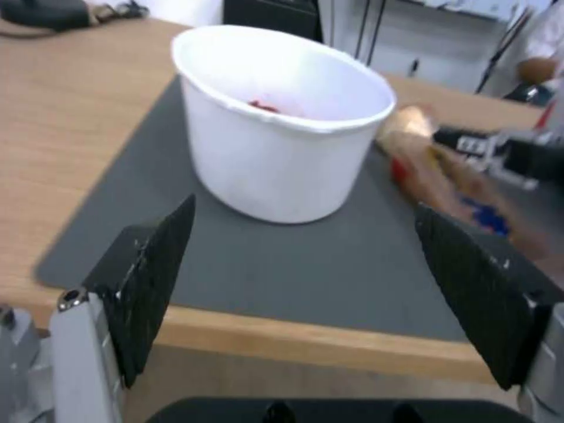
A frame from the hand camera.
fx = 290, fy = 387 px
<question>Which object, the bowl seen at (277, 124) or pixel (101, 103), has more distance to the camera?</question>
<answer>Pixel (101, 103)</answer>
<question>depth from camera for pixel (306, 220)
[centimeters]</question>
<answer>~28.1 centimeters</answer>
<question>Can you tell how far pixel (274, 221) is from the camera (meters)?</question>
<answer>~0.271 meters</answer>
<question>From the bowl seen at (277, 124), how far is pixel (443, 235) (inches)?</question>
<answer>~5.3 inches</answer>
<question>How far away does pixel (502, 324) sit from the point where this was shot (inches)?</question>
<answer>~3.1 inches</answer>
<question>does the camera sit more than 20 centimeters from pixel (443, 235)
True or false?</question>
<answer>False</answer>
